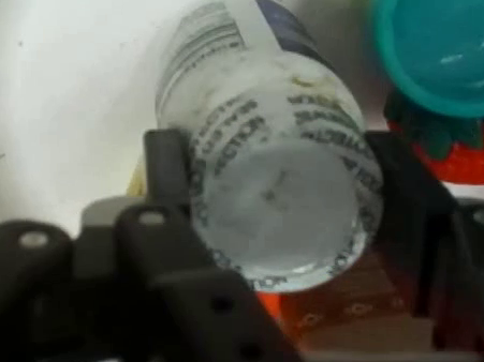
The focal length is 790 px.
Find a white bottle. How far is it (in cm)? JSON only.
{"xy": [254, 96], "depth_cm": 15.6}
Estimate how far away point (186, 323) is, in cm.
9.3
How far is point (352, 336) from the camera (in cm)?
17.9
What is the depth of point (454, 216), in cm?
12.8
